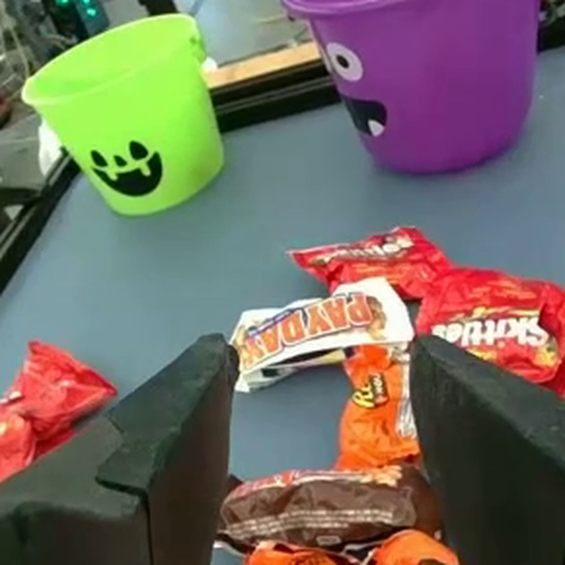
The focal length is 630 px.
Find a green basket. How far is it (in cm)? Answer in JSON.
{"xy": [117, 94], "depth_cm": 44.1}
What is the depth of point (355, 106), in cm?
40.4
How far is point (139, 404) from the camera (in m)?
0.078
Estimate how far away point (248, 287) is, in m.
0.397
